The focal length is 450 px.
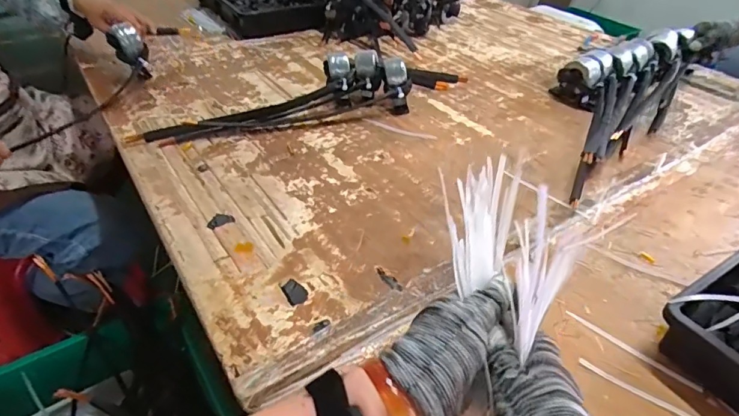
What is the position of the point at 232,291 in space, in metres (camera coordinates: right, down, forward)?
(-0.149, 0.091, 0.495)

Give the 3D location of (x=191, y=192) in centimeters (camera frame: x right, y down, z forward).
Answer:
(-24.5, -2.1, 62.6)

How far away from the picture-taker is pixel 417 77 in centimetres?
88.5

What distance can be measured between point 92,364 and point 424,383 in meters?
0.837

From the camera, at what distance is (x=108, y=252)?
85.0 centimetres

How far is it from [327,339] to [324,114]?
467mm

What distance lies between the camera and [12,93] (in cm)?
90.7

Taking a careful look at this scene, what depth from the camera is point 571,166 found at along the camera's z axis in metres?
0.710

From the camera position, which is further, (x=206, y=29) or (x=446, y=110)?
(x=206, y=29)

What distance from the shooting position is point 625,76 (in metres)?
0.877

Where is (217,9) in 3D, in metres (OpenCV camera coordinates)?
(-0.394, -0.514, 1.177)

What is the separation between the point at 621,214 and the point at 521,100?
341 millimetres

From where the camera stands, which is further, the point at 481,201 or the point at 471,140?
the point at 471,140

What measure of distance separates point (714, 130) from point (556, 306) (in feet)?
1.867

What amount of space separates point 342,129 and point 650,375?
548 millimetres

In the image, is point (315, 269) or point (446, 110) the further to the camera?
point (446, 110)

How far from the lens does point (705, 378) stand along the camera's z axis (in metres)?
0.432

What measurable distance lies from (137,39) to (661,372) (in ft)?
3.110

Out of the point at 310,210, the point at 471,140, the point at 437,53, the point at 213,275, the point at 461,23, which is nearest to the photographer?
the point at 213,275

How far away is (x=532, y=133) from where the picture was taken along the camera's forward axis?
31.31 inches

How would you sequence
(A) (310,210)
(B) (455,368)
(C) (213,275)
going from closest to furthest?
(B) (455,368) → (C) (213,275) → (A) (310,210)

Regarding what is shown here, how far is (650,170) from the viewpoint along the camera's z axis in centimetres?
71.2

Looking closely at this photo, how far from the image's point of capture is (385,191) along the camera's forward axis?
2.114ft
